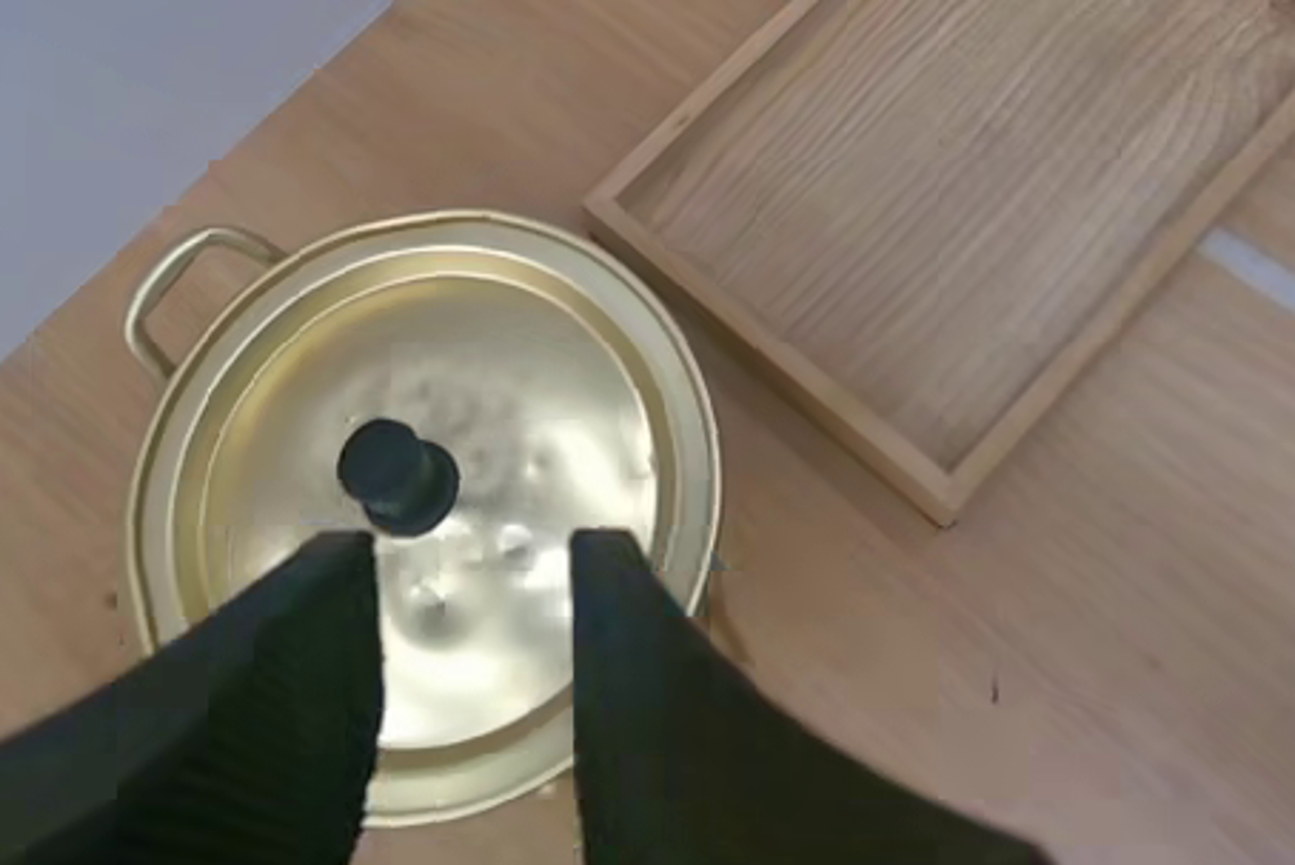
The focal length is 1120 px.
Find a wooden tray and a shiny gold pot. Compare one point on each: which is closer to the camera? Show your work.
Wooden tray: pixel (925, 195), depth ≈ 38.0 cm
Shiny gold pot: pixel (454, 383), depth ≈ 31.5 cm
Comparison: 31.5 < 38.0
Closer: shiny gold pot
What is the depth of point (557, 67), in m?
0.444
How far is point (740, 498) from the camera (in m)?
0.360
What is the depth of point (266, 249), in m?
0.345
